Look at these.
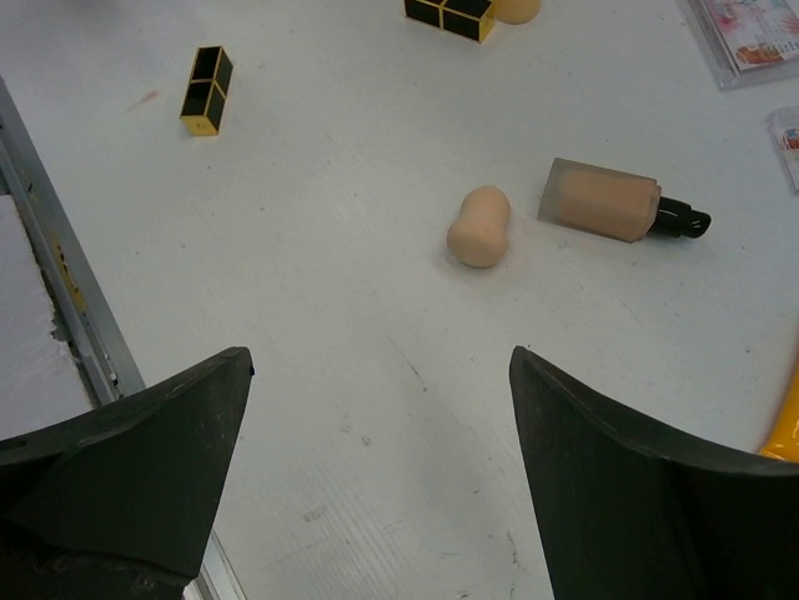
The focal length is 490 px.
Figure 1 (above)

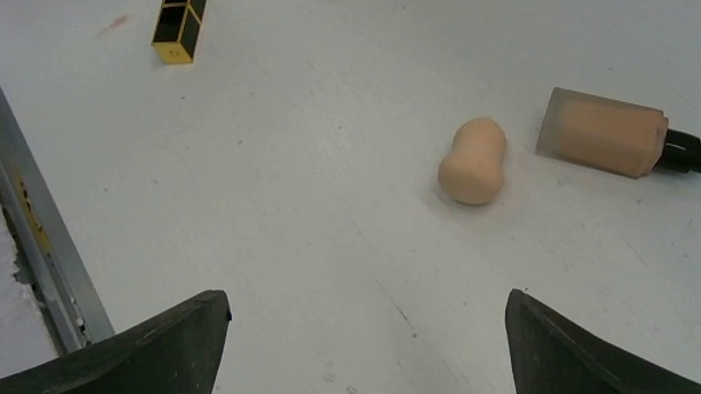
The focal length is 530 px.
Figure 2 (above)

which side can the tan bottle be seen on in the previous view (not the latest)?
Right.
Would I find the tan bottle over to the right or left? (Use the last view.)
Right.
